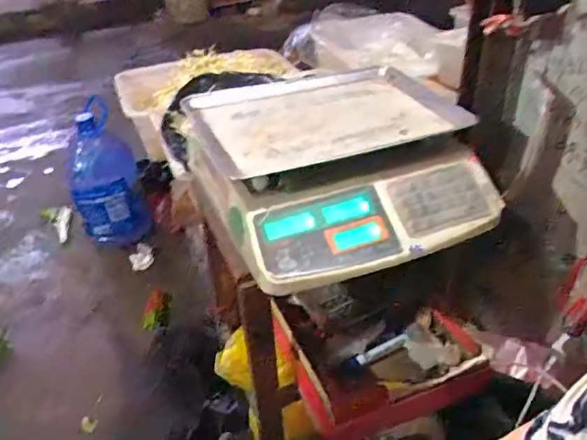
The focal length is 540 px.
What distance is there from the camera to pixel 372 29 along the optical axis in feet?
4.67

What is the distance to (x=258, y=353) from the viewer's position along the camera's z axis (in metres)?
0.85

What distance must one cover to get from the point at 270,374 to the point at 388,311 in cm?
21.3

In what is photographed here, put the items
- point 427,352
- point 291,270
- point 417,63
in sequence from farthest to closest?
point 417,63, point 427,352, point 291,270

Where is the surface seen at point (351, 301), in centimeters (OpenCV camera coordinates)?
(8.5, 12.0, 80.1)

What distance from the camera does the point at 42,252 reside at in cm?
154.8

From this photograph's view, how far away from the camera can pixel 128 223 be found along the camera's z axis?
1511mm

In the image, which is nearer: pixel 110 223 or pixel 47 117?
pixel 110 223

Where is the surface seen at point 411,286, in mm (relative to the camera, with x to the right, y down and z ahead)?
(182, 103, 843)

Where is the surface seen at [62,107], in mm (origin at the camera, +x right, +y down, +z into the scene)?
(-946, -462, 2230)

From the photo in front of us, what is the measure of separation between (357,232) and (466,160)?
0.20 meters

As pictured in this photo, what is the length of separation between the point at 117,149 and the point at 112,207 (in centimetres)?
15.7

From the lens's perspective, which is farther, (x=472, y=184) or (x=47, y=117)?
(x=47, y=117)

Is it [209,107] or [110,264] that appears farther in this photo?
[110,264]

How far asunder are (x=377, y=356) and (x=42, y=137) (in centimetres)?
178.7

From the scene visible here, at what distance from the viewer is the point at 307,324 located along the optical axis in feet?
2.56

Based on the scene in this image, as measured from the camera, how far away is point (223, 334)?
3.129ft

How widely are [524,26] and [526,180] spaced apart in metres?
0.21

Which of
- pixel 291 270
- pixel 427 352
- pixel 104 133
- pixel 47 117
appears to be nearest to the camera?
pixel 291 270

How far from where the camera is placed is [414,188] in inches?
26.04

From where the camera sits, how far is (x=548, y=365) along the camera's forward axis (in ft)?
2.37

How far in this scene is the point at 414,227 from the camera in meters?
0.63

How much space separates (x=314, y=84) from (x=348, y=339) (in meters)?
0.39
